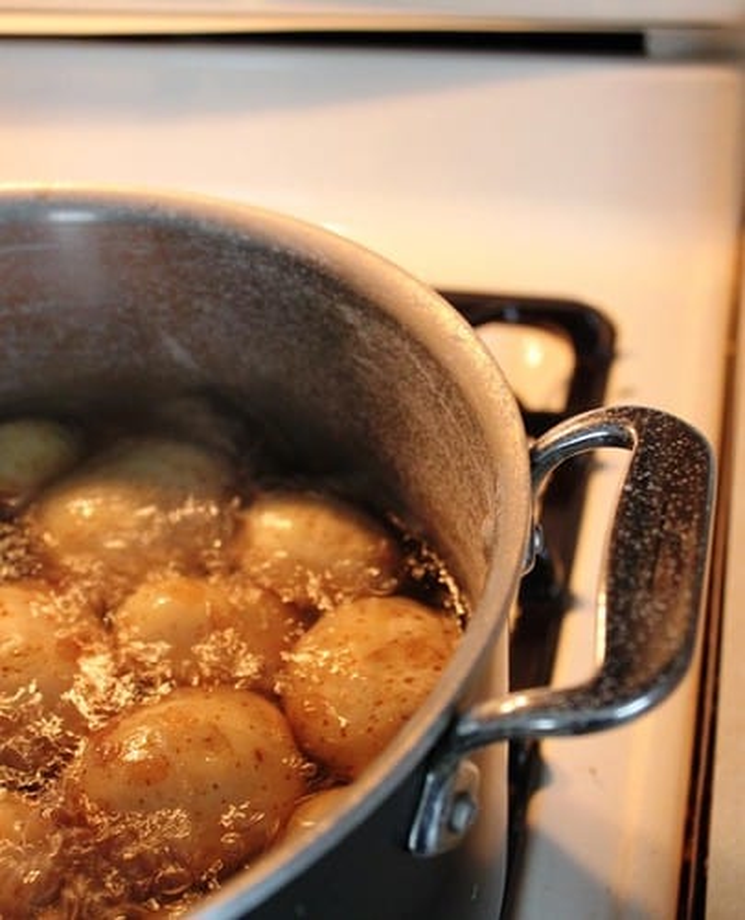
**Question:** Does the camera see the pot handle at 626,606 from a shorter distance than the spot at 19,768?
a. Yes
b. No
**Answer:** a.

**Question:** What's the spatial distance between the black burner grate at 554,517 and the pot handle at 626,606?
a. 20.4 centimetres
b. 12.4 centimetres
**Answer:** a.

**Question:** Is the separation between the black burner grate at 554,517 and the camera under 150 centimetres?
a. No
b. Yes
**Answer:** b.

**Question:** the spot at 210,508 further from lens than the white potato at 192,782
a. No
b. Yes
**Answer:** b.

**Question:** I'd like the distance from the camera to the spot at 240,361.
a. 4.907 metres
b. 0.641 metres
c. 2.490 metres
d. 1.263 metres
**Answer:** b.

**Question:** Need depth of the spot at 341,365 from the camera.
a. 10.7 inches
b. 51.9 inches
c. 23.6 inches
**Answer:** c.

